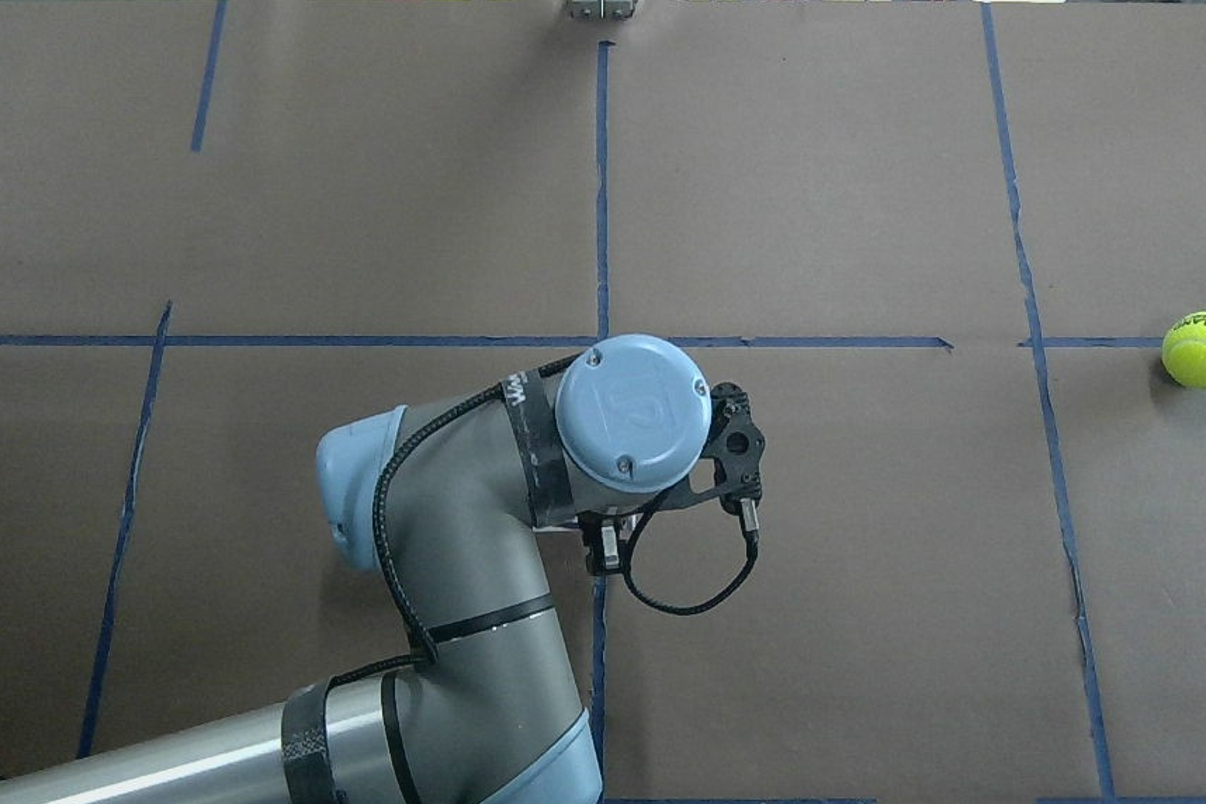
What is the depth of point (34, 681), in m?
0.79
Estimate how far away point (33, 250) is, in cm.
93.2
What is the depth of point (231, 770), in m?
0.47
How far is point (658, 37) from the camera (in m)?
1.02
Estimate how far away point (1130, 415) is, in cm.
87.5
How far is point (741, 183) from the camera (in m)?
0.96
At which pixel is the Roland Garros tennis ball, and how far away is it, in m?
(1202, 349), 0.836 m
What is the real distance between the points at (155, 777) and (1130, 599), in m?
0.73
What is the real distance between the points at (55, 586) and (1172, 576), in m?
0.93
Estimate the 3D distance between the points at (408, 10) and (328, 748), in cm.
83.0
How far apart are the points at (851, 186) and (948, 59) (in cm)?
19.2
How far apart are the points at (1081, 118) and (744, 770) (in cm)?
72.3
